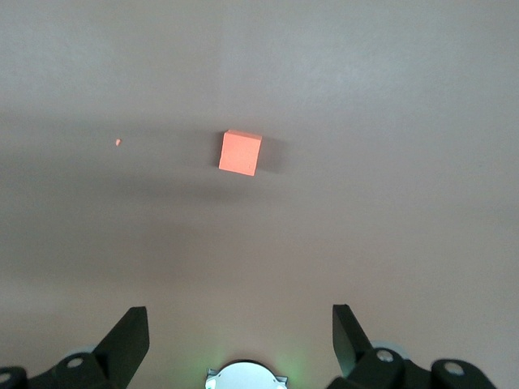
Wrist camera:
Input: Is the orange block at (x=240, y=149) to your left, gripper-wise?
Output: Yes
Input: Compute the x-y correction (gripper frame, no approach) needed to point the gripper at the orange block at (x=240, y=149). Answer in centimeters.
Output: Left 2.0 cm, up 9.4 cm
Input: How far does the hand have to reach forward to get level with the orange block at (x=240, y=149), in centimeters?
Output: 35.7 cm
